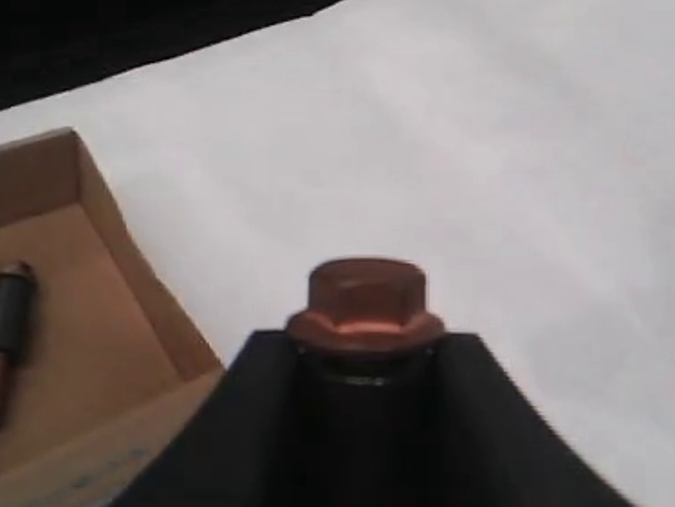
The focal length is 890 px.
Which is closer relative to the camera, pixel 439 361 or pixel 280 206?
pixel 439 361

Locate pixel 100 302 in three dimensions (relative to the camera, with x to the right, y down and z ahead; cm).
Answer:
(-11.3, 2.3, 43.6)

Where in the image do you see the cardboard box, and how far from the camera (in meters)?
(17, 497), 0.339 meters

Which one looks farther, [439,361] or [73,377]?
[73,377]

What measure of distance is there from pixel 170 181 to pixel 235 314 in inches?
3.57

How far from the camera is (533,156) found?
0.496m

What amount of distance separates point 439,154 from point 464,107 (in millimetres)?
43

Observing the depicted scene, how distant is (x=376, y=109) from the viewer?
0.504m

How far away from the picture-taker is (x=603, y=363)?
428 mm

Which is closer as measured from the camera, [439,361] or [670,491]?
[439,361]

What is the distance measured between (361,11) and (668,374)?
0.281m

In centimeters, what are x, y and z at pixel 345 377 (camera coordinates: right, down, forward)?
(0.1, 1.4, 10.2)

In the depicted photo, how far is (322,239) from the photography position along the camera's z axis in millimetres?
455

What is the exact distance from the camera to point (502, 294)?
440 mm

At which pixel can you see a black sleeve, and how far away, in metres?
(361,489), 0.105 metres

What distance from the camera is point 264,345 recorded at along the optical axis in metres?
0.111

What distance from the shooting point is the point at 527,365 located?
1.387ft

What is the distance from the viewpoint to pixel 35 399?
0.396 meters
